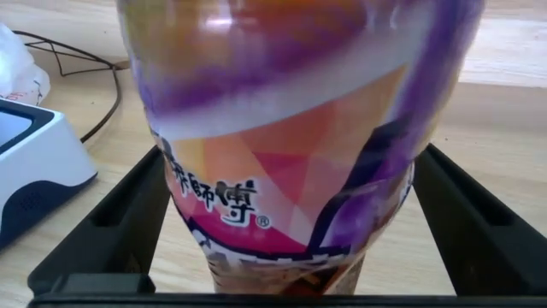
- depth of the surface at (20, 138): 0.205 metres.
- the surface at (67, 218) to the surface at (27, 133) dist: 0.072 metres.
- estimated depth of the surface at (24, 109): 0.227 metres.
